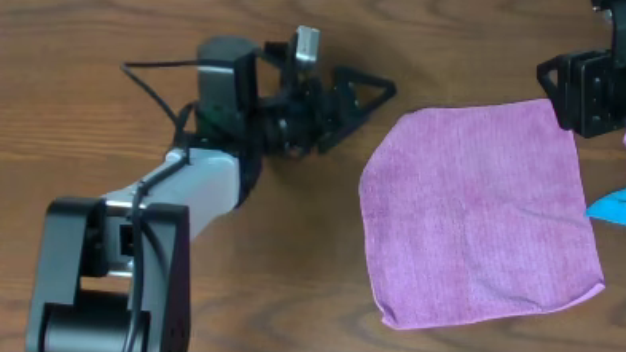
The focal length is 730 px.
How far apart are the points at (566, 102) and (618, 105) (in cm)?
4.5
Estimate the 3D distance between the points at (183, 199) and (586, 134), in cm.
32.6
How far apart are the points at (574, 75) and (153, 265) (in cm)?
34.9
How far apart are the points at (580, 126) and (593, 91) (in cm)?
3.0
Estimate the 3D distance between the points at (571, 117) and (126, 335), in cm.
38.5
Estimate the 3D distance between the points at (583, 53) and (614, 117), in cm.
5.8
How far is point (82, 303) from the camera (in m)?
0.496
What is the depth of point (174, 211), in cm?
50.9
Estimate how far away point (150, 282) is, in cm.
48.8
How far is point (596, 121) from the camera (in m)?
0.595
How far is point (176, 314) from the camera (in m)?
0.508
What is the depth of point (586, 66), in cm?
57.1
